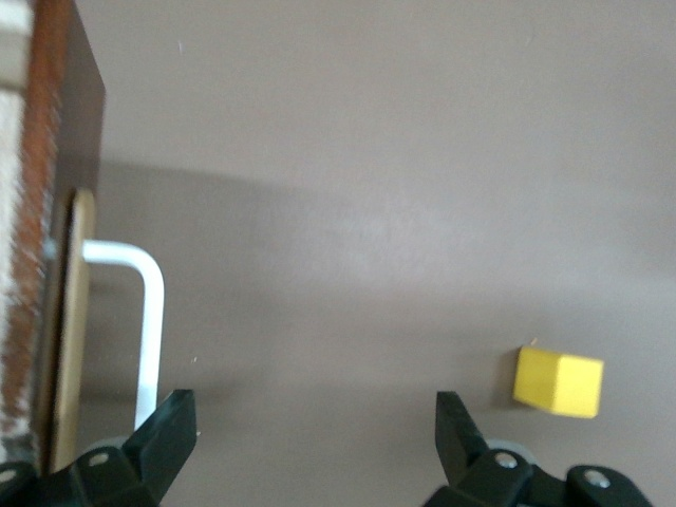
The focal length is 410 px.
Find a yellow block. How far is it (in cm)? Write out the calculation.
Position in the image: (557, 382)
Opposite edges: (553, 412), (564, 354)
Span in the image = sqrt((564 - 553)**2 + (412 - 354)**2) = 59 px
True span ~ 4.9 cm
Distance from the camera = focal length * true span / span in the image = 410 * 4.9 / 59 = 34.1 cm
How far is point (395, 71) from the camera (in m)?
0.368
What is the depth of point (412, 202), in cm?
36.7
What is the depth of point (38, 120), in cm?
12.4
